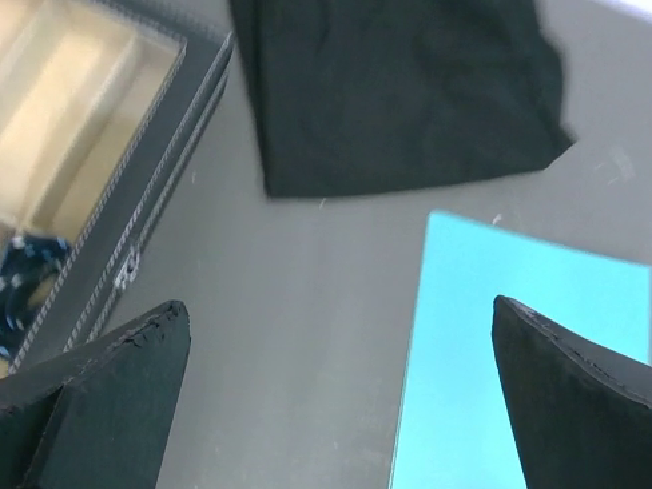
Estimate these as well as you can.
sensor-to-spot at (317, 159) distance (millimeters) ... 423
sensor-to-spot at (36, 424) distance (millimeters) ... 76
which nearer the spot at (173, 64) or the spot at (533, 80) ... spot at (173, 64)
distance from camera to the spot at (453, 340) (millimeters) ... 443
farther from camera (the spot at (281, 165) vs the spot at (551, 98)) ... spot at (551, 98)
Euclidean the spot at (533, 80)–the spot at (453, 340) (millimeters) ... 250
